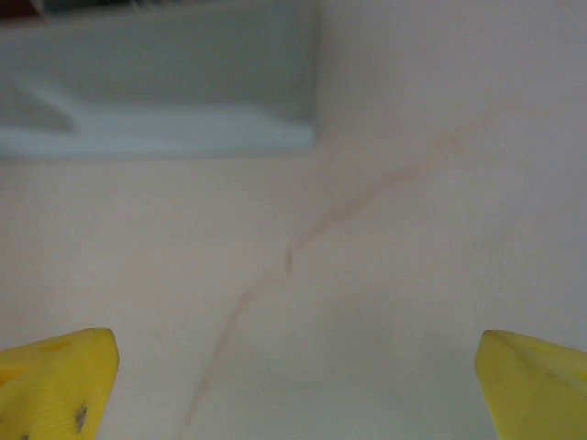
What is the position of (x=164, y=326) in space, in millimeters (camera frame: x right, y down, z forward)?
(-49, 41, 139)

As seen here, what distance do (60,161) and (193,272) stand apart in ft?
0.291

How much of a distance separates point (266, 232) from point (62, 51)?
0.086 metres

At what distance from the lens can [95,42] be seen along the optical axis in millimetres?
91

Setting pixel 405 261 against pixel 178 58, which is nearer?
pixel 178 58

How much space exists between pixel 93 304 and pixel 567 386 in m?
0.154

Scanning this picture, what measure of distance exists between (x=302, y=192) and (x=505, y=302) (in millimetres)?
83

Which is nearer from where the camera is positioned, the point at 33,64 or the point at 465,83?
the point at 33,64

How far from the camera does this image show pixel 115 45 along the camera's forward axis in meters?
0.093

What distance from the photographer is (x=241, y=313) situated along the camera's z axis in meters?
0.136

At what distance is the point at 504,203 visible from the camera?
0.434 ft

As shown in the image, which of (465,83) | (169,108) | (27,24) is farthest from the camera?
(465,83)

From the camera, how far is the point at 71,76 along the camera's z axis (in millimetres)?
105

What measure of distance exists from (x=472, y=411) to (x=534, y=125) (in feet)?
0.353

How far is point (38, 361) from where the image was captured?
0.070 meters

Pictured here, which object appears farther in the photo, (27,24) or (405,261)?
(405,261)

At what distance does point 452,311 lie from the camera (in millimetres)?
125

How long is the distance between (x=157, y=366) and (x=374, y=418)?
81mm

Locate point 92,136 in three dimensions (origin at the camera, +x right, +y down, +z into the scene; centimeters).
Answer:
(-8.1, -3.4, 14.5)

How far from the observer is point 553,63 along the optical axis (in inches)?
5.68

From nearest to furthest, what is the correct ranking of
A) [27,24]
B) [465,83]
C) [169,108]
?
1. [27,24]
2. [169,108]
3. [465,83]

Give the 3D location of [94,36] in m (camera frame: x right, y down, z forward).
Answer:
(-0.049, -0.046, 0.088)

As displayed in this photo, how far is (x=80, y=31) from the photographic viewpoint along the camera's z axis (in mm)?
87
